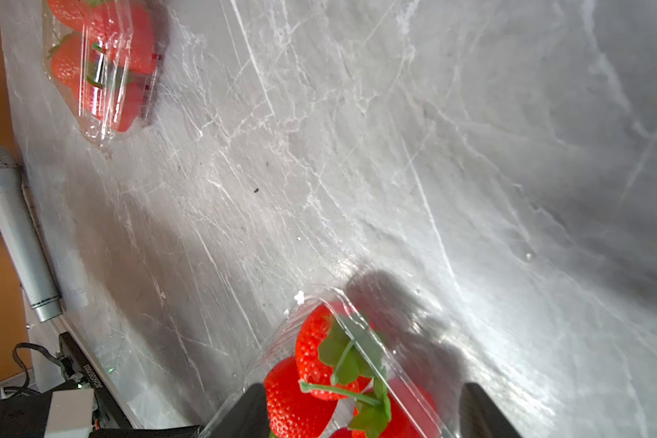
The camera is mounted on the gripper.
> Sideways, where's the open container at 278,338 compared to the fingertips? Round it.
That's 2 inches left.
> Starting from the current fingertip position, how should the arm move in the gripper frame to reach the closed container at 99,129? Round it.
Looks like 7 inches left, 1 inch up and 6 inches forward.
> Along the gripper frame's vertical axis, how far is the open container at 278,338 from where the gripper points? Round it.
For the arm to point straight at the open container at 278,338, its up/down shift in the tool frame is 3 inches down.
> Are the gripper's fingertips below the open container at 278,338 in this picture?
Yes.
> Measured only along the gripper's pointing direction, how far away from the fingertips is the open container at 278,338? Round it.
4 inches in the pointing direction.
